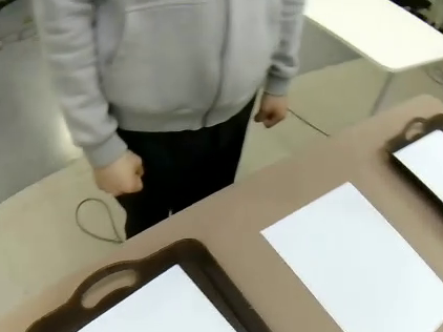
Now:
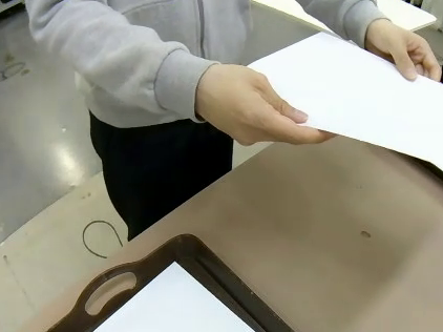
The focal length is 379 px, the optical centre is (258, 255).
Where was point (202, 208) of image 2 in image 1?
[209, 213]
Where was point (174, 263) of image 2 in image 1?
[176, 265]
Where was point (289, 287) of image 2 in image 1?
[286, 305]
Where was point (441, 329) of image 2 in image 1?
out of view
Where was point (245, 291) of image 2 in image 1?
[243, 304]
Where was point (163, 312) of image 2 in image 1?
[159, 314]
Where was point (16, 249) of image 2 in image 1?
[8, 215]
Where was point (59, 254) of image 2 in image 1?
[50, 227]
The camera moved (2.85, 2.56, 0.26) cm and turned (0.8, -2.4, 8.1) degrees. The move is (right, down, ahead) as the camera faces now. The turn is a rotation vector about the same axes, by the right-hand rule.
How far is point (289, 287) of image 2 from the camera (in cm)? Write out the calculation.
Same point in image 1: (286, 305)
Lens distortion: small
Without the rotation = (286, 305) rotated by (-0.8, 2.4, -8.1) degrees = (309, 305)
Disparity in x = 309 - 289 = 20 px
Pixels from centre = 309 - 258 = 51 px
Depth = (focal length · move right - pixels from centre · move ahead) / disparity = (379 · 2.85 - 51 · 0.26) / 20 = (1080.15 - 13.26) / 20 = 1066.89 / 20 = 53.3 cm
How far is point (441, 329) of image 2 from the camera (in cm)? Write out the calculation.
Same point in image 1: out of view, so can't triangulate
Depth ≈ 51.3 cm
